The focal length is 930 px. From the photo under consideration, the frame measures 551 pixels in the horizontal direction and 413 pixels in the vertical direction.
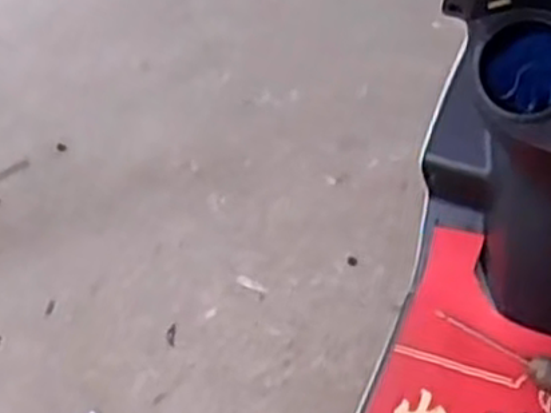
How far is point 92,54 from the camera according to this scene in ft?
6.333

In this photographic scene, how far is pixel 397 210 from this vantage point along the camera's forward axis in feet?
5.425

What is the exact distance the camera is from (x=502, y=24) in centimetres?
85.4

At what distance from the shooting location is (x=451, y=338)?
1.063m

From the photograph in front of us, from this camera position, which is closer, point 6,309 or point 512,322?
point 512,322

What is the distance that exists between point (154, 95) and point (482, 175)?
926mm

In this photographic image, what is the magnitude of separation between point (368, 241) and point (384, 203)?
0.097 m

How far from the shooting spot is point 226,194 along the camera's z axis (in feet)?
5.535

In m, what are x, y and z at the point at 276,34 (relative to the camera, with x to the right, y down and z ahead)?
(0.002, -0.361, 1.962)

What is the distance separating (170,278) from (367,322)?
342 mm

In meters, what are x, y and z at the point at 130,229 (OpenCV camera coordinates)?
(-0.251, 0.040, 1.616)

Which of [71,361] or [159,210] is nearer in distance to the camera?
[71,361]

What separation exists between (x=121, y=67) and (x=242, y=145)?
360 millimetres

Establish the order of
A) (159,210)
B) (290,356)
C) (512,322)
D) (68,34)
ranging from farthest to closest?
1. (68,34)
2. (159,210)
3. (290,356)
4. (512,322)

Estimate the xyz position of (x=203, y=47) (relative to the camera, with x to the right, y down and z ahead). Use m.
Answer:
(-0.143, -0.319, 1.885)

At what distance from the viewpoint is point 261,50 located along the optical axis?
1921 millimetres

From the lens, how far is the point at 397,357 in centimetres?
107.7

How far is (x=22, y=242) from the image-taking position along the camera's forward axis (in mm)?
1607

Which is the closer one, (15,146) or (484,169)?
(484,169)

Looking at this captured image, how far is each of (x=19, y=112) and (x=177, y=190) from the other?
0.349 metres

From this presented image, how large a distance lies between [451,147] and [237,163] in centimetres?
68.3

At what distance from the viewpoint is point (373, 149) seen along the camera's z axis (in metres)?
1.726

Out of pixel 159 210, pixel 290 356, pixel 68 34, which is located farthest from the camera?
pixel 68 34
